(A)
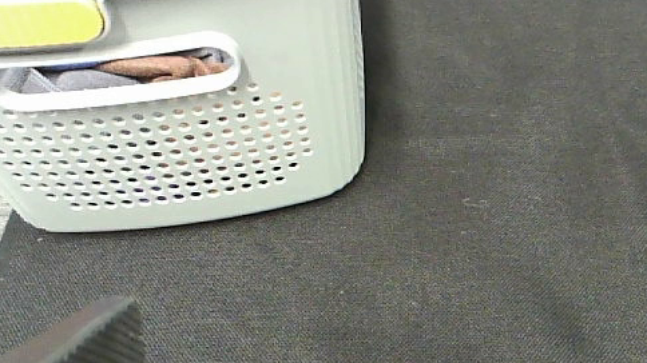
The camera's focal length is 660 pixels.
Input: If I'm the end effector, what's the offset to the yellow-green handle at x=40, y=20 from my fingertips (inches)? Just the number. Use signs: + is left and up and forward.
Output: [6.2, 1.3, 7.7]
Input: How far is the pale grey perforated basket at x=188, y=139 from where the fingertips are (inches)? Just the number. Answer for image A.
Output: 11.2
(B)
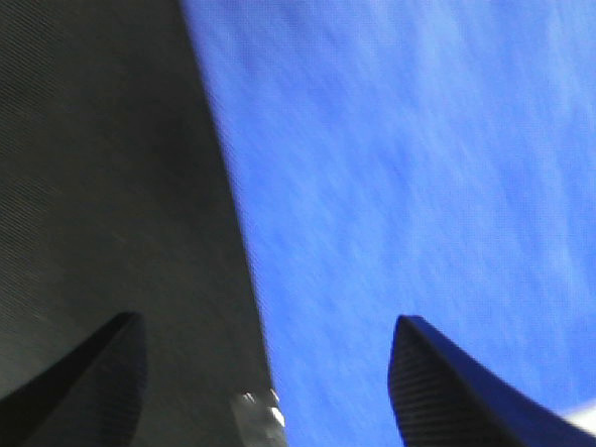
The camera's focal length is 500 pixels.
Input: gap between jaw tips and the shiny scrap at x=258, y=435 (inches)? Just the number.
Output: 8.9
